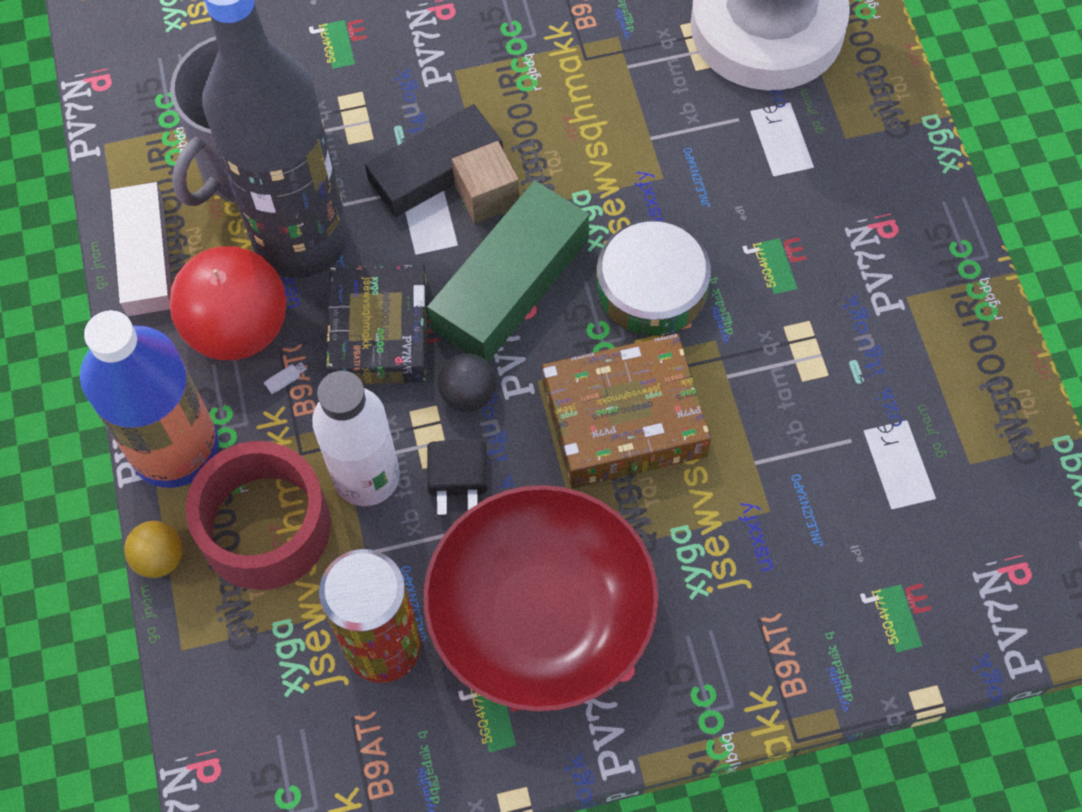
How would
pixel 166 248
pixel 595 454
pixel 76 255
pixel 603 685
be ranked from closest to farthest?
1. pixel 603 685
2. pixel 595 454
3. pixel 166 248
4. pixel 76 255

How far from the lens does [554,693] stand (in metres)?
1.089

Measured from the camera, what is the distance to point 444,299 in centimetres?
119.4

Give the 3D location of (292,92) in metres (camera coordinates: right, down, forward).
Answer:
(-0.165, -0.208, 1.071)

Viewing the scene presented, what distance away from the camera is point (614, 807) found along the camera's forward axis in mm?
1685

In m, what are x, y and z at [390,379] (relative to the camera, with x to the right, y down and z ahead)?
(-0.112, -0.020, 1.202)

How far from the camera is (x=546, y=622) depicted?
44.34 inches

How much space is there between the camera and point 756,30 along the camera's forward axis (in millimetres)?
1284

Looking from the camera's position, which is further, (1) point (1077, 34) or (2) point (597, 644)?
(1) point (1077, 34)

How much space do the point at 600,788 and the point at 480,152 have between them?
0.487 meters

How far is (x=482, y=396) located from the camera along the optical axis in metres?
1.170

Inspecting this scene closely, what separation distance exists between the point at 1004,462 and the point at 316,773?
53.6cm

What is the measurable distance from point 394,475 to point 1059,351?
103.2 cm

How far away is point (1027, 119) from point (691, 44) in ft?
2.792

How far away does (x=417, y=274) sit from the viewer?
1216mm

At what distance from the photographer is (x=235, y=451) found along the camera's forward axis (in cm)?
113.6

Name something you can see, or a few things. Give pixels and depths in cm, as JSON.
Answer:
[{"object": "box", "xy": [626, 410], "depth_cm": 115.7}, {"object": "block", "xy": [142, 249], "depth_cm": 123.5}]

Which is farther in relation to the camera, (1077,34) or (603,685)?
(1077,34)
